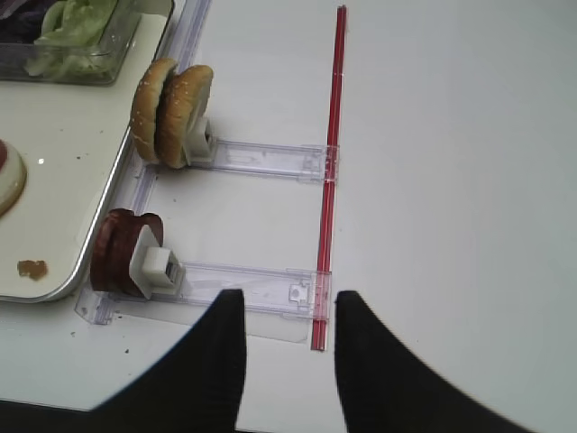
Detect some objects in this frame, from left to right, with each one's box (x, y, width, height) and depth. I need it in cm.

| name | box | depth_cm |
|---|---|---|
| clear plastic container | [0, 0, 141, 85] | 43.5 |
| white tray | [0, 0, 173, 302] | 42.0 |
| green lettuce | [26, 0, 92, 79] | 44.3 |
| clear plastic rail | [76, 263, 255, 79] | 34.2 |
| red stick | [311, 5, 36, 346] | 32.9 |

